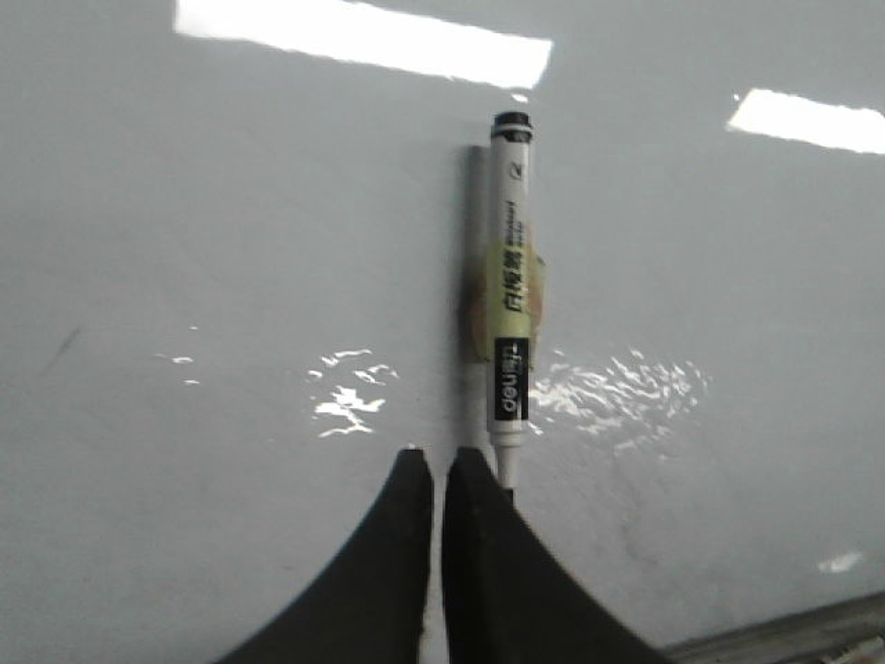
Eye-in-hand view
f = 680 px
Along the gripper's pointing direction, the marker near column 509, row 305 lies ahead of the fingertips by 11.7 centimetres.
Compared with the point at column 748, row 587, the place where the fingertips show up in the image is higher.
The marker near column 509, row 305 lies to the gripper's right.
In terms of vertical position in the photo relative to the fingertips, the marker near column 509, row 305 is further up.
